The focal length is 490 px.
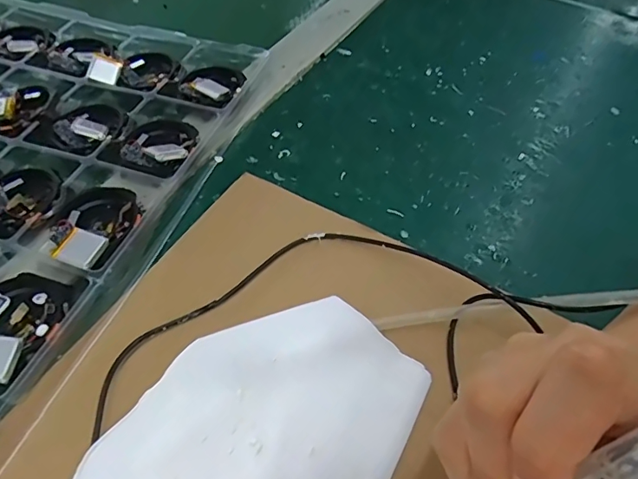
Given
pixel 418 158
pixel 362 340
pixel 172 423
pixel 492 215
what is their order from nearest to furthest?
pixel 172 423 < pixel 362 340 < pixel 492 215 < pixel 418 158

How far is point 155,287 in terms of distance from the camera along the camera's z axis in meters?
0.269

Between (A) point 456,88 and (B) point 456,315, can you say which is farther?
(A) point 456,88

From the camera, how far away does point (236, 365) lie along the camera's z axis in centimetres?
23.3

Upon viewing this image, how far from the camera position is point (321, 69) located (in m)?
0.400

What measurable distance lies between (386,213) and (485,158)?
9.0cm

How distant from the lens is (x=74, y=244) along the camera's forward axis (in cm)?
26.6

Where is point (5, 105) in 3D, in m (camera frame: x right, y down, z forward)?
(-0.221, -0.095, 0.344)

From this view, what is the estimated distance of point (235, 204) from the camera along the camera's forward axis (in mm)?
311

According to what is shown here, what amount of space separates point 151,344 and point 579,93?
1.176ft

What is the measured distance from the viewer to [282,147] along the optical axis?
34.4 centimetres

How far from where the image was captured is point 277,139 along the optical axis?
0.350 m

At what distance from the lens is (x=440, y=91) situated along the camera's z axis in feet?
1.265

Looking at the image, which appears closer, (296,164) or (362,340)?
(362,340)

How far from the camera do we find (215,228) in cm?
30.0

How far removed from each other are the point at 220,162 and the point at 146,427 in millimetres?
179

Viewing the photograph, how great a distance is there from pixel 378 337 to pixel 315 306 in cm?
3.5

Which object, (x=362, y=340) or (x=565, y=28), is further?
(x=565, y=28)

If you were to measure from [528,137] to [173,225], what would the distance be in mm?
255

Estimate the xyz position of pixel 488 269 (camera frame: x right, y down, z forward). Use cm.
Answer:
(10.0, 1.8, 28.6)

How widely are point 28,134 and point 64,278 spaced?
0.128 m

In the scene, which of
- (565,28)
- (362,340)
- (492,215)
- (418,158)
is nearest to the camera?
(362,340)

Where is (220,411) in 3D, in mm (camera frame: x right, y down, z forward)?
(-45, 79, 222)
